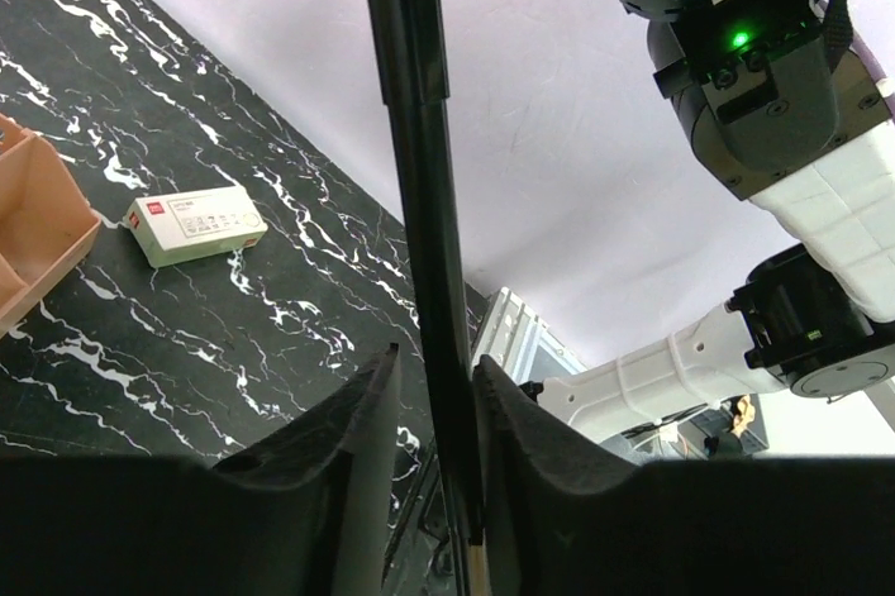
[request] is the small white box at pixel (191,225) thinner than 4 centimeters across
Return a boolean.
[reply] false
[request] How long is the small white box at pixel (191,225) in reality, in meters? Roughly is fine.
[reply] 0.12 meters
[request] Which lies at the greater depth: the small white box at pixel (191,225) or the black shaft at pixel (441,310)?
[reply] the small white box
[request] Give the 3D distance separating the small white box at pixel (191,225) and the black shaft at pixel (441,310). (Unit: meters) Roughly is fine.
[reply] 0.47 meters
